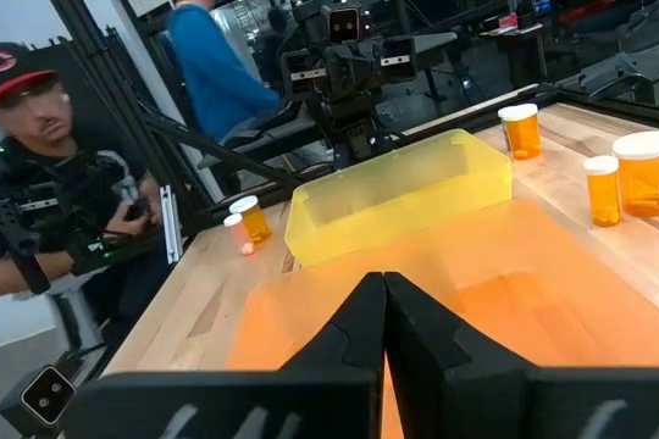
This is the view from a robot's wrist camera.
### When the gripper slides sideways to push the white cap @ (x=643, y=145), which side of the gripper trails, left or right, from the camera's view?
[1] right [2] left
2

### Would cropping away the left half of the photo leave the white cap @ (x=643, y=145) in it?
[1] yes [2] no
1

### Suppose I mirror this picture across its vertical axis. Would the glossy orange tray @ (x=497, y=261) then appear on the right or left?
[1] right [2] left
2

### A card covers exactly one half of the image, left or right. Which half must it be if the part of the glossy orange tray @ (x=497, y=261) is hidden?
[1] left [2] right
2

